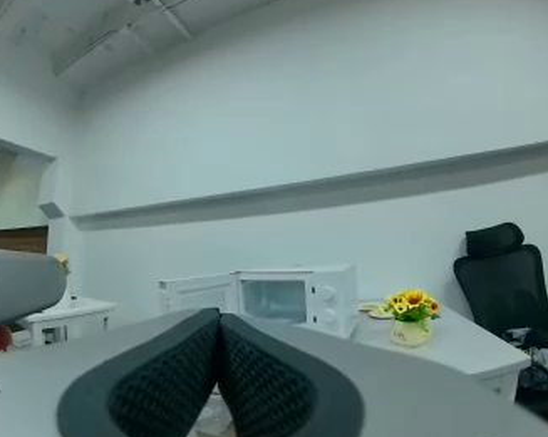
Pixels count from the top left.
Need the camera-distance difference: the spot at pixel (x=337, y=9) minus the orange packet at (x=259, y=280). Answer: This image doesn't seem to have an orange packet in it.
Does the photo show a microwave? Reply YES or NO. Answer: YES
